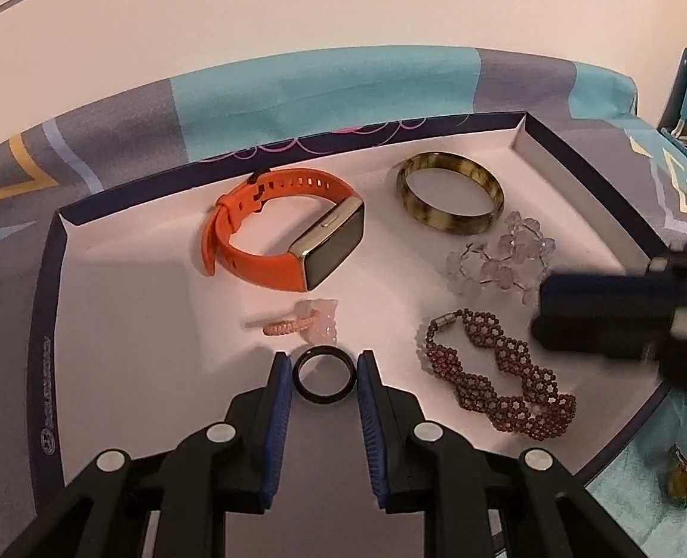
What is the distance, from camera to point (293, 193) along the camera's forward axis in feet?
0.607

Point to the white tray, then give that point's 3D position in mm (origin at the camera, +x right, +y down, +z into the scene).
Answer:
(129, 303), at (-93, 11, 140)

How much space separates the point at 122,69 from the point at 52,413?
0.206m

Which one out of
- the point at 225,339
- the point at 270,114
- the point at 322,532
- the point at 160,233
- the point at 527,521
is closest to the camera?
the point at 527,521

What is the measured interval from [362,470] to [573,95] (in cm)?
45.4

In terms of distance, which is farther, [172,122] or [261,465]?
[172,122]

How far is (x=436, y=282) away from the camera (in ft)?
0.520

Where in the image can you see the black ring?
[324,376]

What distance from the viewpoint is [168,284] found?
148mm

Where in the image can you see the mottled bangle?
(451, 196)

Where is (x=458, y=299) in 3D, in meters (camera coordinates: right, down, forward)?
(0.050, 0.009, 0.154)

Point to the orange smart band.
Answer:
[272,231]

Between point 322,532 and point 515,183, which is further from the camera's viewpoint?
point 515,183

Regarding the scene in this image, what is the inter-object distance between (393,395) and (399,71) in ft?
0.798

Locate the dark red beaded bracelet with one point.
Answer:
(499, 378)

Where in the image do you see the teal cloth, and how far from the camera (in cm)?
(320, 76), 22.7 cm

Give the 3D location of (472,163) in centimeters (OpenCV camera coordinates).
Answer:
(7.8, -6.8, 20.2)

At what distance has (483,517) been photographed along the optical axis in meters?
0.053

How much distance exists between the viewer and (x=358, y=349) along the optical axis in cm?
13.8

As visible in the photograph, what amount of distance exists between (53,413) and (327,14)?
0.908ft

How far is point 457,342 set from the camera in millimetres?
142

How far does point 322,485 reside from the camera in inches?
4.20

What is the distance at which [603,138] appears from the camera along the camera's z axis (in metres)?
0.269
